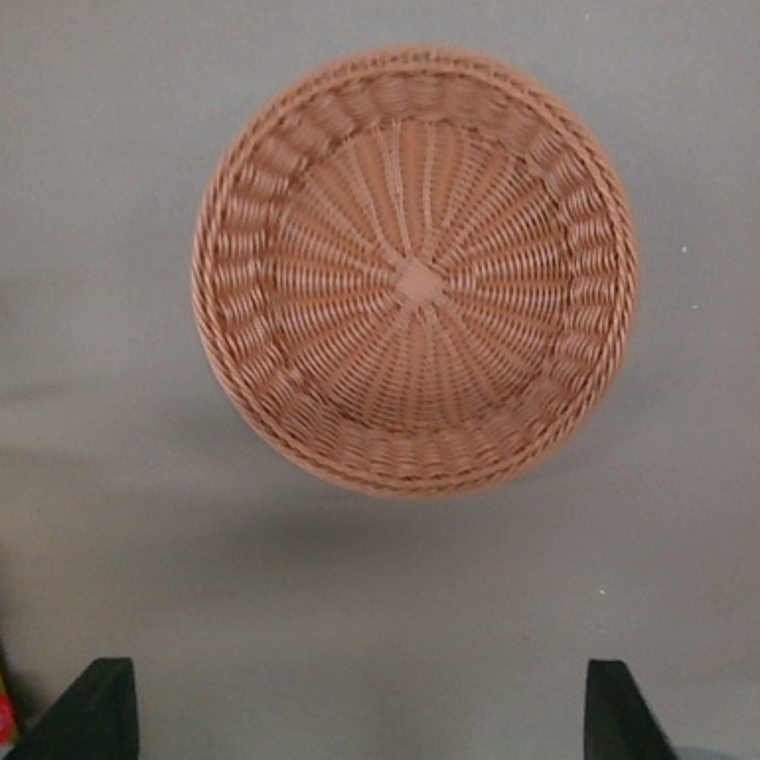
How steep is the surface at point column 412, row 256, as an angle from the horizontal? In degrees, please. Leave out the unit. 2
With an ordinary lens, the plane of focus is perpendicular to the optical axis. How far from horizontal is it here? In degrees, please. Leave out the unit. 11
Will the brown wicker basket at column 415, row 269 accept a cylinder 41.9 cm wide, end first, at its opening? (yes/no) no
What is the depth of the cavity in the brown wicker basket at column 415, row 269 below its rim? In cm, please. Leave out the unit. 4.5
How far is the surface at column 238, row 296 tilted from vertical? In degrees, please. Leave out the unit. 33
